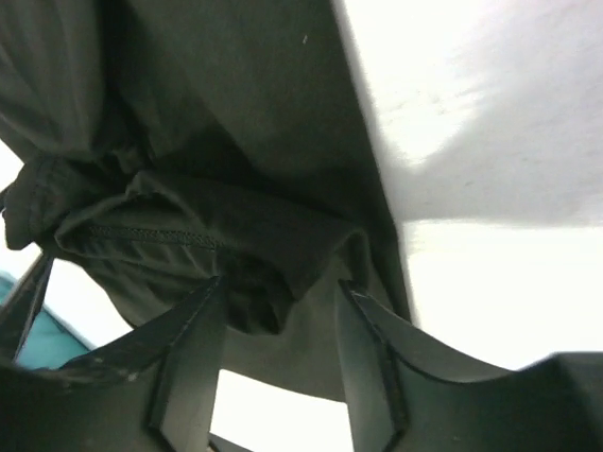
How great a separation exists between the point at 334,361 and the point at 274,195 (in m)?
0.108

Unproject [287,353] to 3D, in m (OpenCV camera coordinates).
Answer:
(-0.008, 0.073, 0.237)

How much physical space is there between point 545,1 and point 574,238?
0.226 feet

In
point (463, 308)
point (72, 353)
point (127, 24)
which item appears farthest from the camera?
point (72, 353)

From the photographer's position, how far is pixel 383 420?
0.080m

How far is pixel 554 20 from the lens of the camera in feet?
0.310

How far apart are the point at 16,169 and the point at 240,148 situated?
0.228m

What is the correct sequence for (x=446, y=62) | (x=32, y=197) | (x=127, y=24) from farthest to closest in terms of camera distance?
(x=32, y=197) > (x=127, y=24) > (x=446, y=62)

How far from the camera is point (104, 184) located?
0.197m

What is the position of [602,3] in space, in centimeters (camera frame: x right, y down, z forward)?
(6.3, -4.6, 8.9)

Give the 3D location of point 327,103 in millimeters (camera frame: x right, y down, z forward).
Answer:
(8, -39, 133)

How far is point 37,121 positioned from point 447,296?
0.603ft

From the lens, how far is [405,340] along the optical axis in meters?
0.088

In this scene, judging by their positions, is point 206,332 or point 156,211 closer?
point 206,332

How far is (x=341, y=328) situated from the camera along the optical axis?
0.449 feet

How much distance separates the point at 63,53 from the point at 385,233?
0.449 feet

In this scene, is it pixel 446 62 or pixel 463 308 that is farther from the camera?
pixel 463 308

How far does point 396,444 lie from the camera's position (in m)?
0.072

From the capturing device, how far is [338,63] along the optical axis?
0.404 feet

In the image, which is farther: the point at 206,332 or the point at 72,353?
the point at 72,353

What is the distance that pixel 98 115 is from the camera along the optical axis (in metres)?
0.160

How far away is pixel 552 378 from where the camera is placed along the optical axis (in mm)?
36

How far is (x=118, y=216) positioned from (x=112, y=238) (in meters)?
0.015
